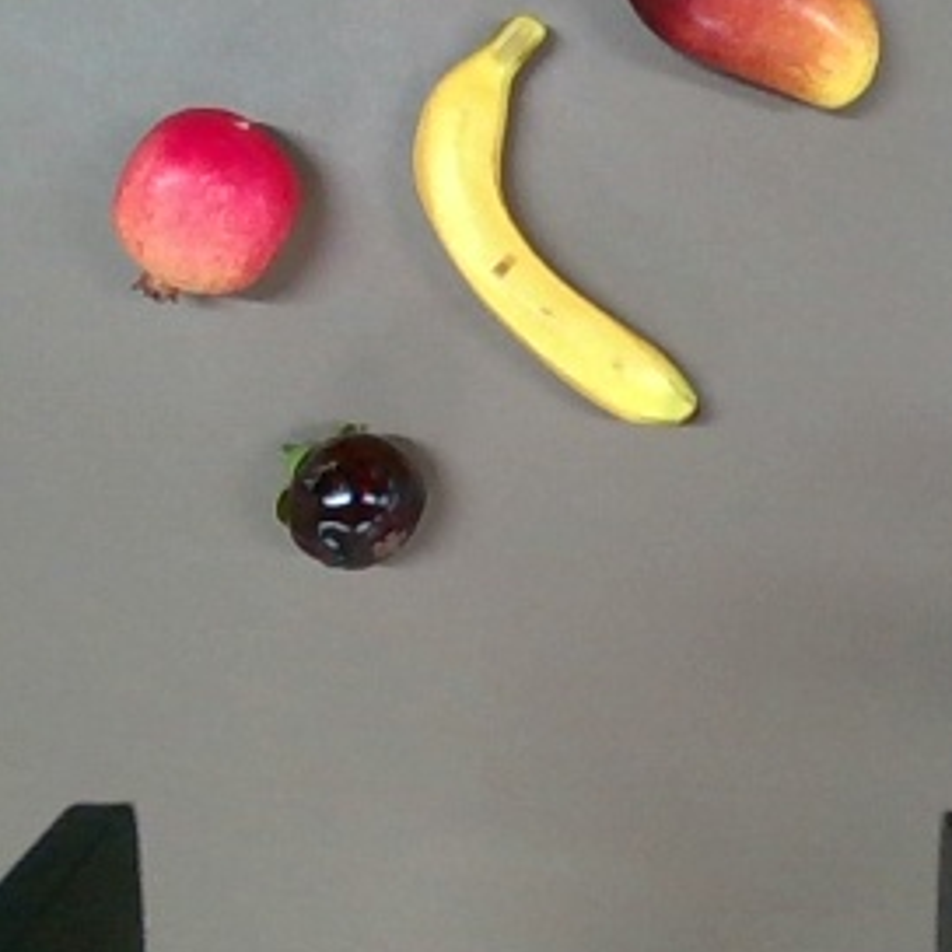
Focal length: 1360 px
Prompt: left or right: which way does the banana go to reach the plain pink-red round fruit at pixel <211, 187>?
1) right 2) left
Response: 2) left

Prompt: is the banana down or up from the plain pink-red round fruit at pixel <211, 187> in the frame
1) up 2) down
Response: 2) down

Prompt: Is the plain pink-red round fruit at pixel <211, 187> less than 3 cm wide?
1) No 2) Yes
Response: 1) No

